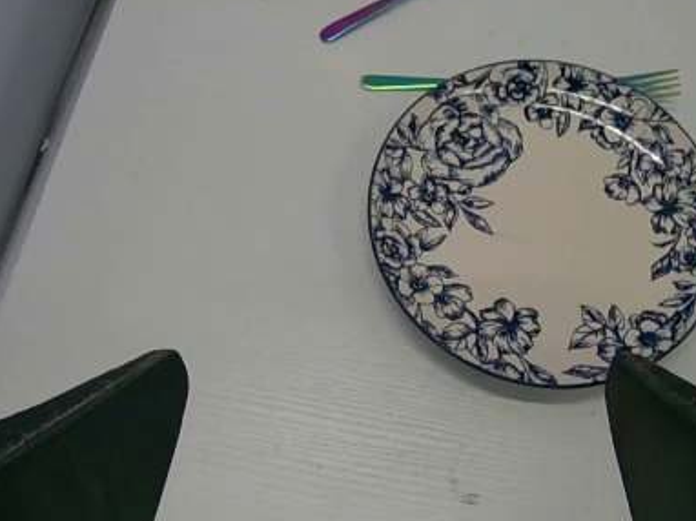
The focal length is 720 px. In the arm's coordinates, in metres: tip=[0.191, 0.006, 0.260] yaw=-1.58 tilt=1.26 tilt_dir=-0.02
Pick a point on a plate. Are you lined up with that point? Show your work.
Plate: pixel (549, 217)
Spot straight below the gripper: (387, 487)
Offset right in the image ~ 0.097 m
Offset up in the image ~ 0.163 m
Image right, in the arm's axes = (cos(yaw), sin(yaw)) = (cos(-1.58), sin(-1.58)) = (-0.009, -1.000)
Image up, in the arm's axes = (-sin(yaw), cos(yaw)) = (1.000, -0.009)
Move = offset right * image right + offset up * image up = 0.097 * (-0.009, -1.000) + 0.163 * (1.000, -0.009) = (0.162, -0.098) m
Goal = tip + move = (0.191, 0.006) + (0.162, -0.098) = (0.353, -0.092) m
Length of the move = sqrt(0.162**2 + (-0.098)**2) = 0.189 m
Lined up (within 0.02 m)? 0.189 >= 0.02, so no
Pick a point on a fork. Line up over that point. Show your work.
Fork: pixel (662, 82)
Spot straight below the gripper: (387, 487)
Offset right in the image ~ 0.181 m
Offset up in the image ~ 0.269 m
Image right, in the arm's axes = (cos(yaw), sin(yaw)) = (cos(-1.58), sin(-1.58)) = (-0.009, -1.000)
Image up, in the arm's axes = (-sin(yaw), cos(yaw)) = (1.000, -0.009)
Move = offset right * image right + offset up * image up = 0.181 * (-0.009, -1.000) + 0.269 * (1.000, -0.009) = (0.267, -0.183) m
Goal = tip + move = (0.191, 0.006) + (0.267, -0.183) = (0.458, -0.177) m
Length of the move = sqrt(0.267**2 + (-0.183)**2) = 0.324 m
Already lined up (within 0.02 m)? 0.324 >= 0.02, so no
